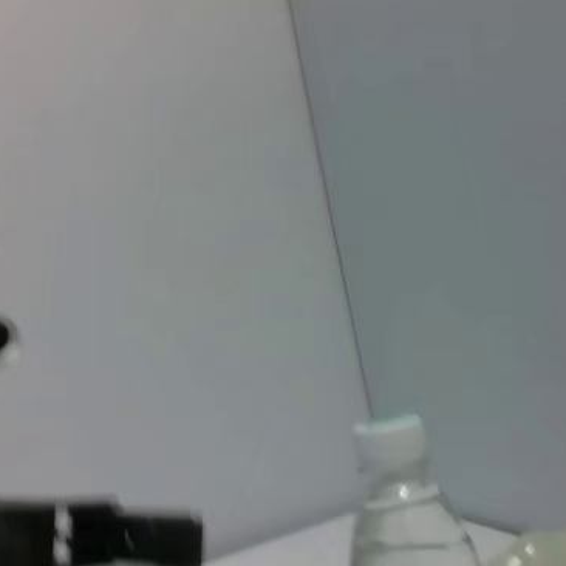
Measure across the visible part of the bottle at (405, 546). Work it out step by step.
True size: about 5.2 cm
Edge pixels: (351, 556), (469, 536)
Size in the image = sqrt((469 - 351)^2 + (556 - 536)^2) = 120 px
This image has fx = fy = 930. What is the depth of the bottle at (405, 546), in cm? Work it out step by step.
Distance = focal length * true size / size in the image = 930 * 5.2 / 120 = 40.3 cm
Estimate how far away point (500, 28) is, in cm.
68.6
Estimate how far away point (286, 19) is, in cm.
93.6
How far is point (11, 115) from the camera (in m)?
0.810
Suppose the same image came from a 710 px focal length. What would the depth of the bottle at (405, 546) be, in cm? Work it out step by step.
Distance = focal length * true size / size in the image = 710 * 5.2 / 120 = 30.8 cm
